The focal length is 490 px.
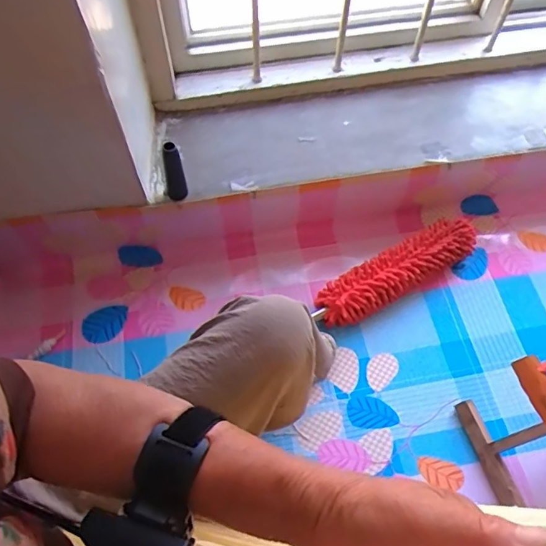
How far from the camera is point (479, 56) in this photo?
0.999 meters

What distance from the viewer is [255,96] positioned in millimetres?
1003

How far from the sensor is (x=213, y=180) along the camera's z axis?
930mm

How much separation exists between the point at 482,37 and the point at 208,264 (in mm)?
715

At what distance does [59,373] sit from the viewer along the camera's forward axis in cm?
31.6

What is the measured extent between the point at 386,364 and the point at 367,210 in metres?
0.305

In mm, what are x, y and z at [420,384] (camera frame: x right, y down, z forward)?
(263, 198, 866)

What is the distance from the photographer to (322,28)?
1024 millimetres

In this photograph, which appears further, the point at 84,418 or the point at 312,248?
the point at 312,248

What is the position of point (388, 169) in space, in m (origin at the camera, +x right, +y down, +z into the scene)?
(0.216, -0.193, 0.911)

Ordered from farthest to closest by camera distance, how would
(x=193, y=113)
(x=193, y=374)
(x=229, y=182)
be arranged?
(x=193, y=113) > (x=229, y=182) > (x=193, y=374)

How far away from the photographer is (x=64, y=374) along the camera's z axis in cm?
31.6

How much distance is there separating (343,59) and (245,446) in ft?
2.873

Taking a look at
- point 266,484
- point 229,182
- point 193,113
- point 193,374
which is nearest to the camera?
point 266,484

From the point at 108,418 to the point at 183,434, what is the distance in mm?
46

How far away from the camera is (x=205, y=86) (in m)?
0.988

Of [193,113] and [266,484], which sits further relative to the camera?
[193,113]

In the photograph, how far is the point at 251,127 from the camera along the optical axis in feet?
3.129

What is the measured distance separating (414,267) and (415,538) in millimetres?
722

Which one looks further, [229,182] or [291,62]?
[291,62]

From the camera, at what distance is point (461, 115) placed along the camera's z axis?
3.162 feet

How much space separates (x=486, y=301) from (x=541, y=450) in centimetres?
27.7

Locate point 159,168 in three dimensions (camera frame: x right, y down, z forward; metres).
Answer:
(-0.210, -0.194, 0.908)
